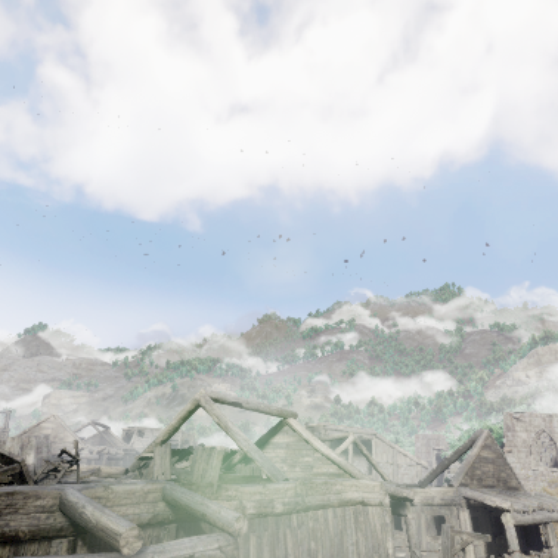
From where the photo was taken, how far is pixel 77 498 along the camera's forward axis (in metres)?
8.33

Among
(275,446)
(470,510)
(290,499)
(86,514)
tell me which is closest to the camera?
(86,514)

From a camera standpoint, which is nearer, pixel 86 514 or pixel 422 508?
pixel 86 514

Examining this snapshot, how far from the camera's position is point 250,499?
12.0 metres

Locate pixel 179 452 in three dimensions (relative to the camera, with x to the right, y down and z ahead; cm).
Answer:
(-417, 744, 1917)

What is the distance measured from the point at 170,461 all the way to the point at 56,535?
13.3 ft

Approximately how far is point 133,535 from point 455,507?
18782mm

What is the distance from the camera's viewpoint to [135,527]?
723 centimetres

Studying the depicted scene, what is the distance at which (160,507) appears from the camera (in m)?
9.90

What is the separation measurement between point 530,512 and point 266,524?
51.2ft

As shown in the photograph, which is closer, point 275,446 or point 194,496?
point 194,496

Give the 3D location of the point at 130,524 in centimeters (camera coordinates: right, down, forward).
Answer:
(-238, 400, 723)

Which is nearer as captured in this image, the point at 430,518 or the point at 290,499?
the point at 290,499

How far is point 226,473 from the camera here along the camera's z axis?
43.1ft

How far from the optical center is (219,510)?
8.94 meters

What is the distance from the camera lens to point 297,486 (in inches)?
541

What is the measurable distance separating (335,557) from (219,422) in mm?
5729

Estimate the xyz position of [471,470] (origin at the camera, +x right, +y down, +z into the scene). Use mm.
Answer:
(9804, 9944, 23325)

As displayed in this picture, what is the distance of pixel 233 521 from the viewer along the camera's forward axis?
8562 mm

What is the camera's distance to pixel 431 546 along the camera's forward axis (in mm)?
21311

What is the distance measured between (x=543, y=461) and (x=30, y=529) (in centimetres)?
4527

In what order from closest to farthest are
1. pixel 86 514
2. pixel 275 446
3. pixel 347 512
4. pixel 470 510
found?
pixel 86 514
pixel 347 512
pixel 275 446
pixel 470 510

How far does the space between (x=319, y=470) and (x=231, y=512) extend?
10.5 m
